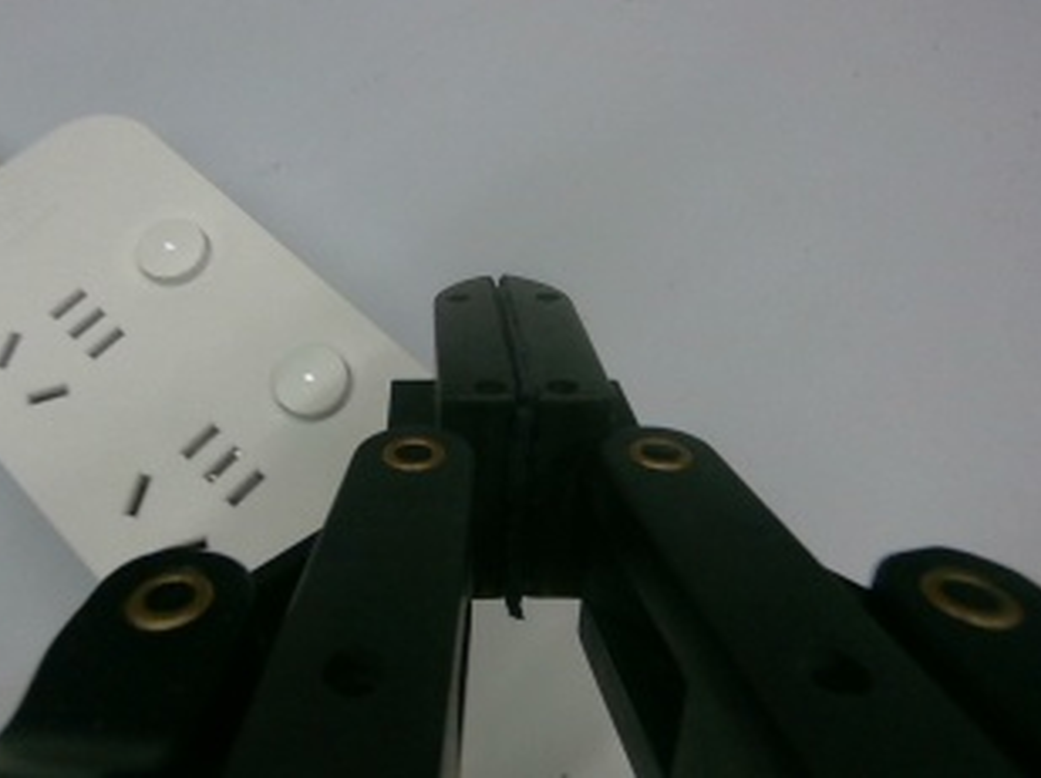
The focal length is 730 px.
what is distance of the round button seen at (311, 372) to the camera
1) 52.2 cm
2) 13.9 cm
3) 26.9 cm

2

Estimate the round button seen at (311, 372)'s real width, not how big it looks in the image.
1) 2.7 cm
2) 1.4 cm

2

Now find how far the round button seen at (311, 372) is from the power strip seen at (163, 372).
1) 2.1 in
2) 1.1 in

2

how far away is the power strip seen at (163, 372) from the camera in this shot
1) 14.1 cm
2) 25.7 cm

1

